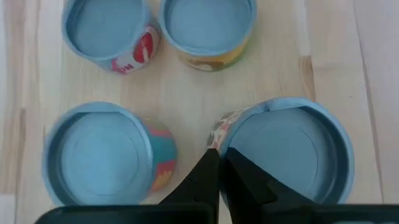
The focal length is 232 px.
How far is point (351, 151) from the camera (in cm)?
11.0
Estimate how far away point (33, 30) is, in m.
0.263
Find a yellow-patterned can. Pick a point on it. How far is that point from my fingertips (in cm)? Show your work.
Where the fingertips would meet: pixel (221, 159), depth ≈ 11.0 cm
Yellow-patterned can: pixel (215, 30), depth ≈ 16.0 cm
Ahead = object depth - fingertip depth = 16.0 - 11.0 = 5.0 cm
Right of the fingertips ≈ 0.1 cm
Down from the fingertips ≈ -8.0 cm
Total distance = √(ahead² + right² + down²) = √(5.0² + 0.1² + (-8.0)²) = 9.4 cm
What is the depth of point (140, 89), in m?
0.230
